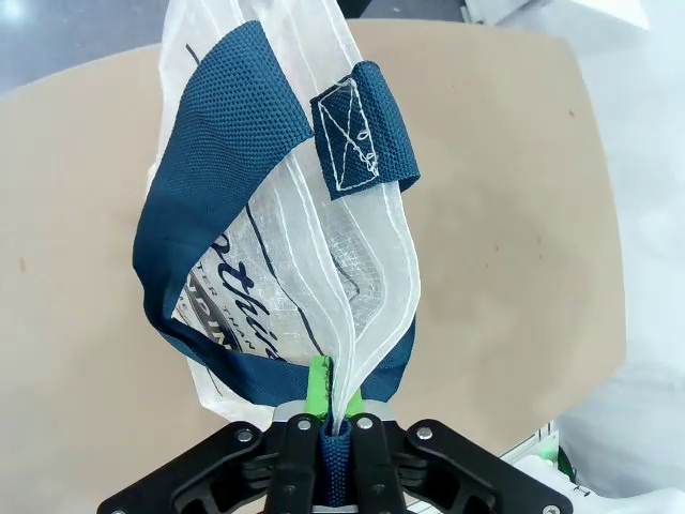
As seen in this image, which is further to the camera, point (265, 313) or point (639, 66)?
point (639, 66)

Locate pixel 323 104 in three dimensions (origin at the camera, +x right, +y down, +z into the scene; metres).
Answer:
(-0.005, -0.045, 0.104)

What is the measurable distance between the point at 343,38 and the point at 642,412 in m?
1.58

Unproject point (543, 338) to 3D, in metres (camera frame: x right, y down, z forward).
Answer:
(0.278, 0.106, 0.480)

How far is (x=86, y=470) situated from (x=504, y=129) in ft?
2.11

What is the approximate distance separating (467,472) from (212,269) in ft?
0.39

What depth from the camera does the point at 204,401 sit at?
341 mm

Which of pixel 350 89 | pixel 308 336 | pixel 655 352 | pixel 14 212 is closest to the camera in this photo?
pixel 350 89

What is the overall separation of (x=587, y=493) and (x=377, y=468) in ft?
2.27

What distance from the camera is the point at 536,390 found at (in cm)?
48.2

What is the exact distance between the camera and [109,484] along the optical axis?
0.32m

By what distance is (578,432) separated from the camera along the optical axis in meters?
1.40

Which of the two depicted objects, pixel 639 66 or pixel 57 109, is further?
pixel 639 66

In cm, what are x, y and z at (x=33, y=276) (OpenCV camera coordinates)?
(-30.6, 1.4, 29.8)

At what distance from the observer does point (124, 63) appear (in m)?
0.32

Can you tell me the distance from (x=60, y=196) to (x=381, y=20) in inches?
15.82

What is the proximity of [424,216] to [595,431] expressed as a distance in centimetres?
153.3

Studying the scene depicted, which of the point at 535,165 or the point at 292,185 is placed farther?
the point at 535,165

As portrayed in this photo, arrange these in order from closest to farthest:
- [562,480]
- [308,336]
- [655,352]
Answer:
1. [308,336]
2. [562,480]
3. [655,352]

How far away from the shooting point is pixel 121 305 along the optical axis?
1.073 feet

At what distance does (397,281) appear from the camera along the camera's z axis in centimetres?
11.7

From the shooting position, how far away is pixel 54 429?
11.84 inches

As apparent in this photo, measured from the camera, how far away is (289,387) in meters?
0.17
